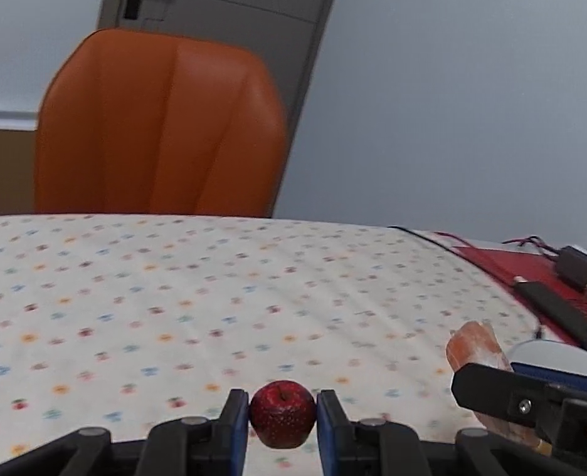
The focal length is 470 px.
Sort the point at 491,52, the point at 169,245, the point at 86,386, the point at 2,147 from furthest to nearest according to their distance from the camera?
the point at 2,147 → the point at 491,52 → the point at 169,245 → the point at 86,386

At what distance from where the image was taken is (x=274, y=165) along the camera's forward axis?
0.883 meters

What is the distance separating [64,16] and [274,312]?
1.546 metres

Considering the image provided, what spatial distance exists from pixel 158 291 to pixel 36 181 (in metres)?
0.570

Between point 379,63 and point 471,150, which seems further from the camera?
point 379,63

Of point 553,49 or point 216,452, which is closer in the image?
point 216,452

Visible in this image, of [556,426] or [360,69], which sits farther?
[360,69]

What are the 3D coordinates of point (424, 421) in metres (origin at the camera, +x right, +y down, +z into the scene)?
(0.085, 0.116, 0.273)

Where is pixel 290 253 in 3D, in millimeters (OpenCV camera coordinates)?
(-3, 15, 443)

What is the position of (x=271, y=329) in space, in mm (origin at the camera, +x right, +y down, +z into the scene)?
(-16, 65, 326)

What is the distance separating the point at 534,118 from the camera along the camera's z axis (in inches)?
38.30

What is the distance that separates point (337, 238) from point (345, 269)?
0.070 m

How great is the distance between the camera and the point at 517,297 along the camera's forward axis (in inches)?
20.26

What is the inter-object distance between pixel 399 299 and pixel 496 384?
0.270m

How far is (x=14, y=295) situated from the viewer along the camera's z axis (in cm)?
27.9

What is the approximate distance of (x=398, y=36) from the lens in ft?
4.604

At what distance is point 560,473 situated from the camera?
6.9cm

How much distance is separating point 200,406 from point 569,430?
7.51 inches

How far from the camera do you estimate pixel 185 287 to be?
1.130ft

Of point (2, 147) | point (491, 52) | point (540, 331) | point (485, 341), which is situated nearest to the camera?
point (485, 341)

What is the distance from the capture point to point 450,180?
3.986ft

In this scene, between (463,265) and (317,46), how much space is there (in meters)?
1.537

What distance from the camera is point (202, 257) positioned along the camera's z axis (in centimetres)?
39.2
